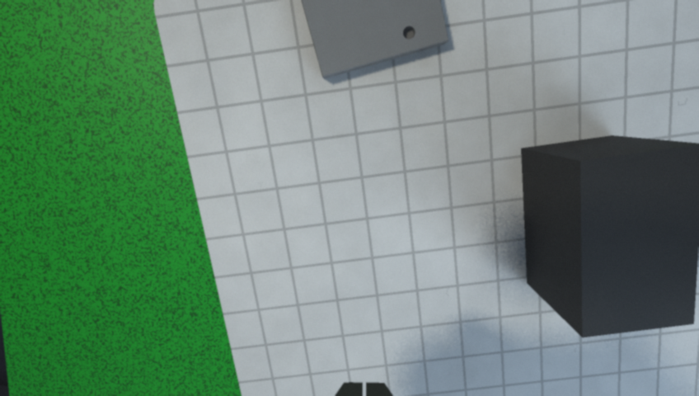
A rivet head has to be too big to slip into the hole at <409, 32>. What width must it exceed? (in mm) 6
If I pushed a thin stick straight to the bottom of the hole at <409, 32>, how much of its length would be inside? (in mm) 5
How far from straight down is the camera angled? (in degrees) 13
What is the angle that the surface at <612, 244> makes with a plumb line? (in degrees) 90
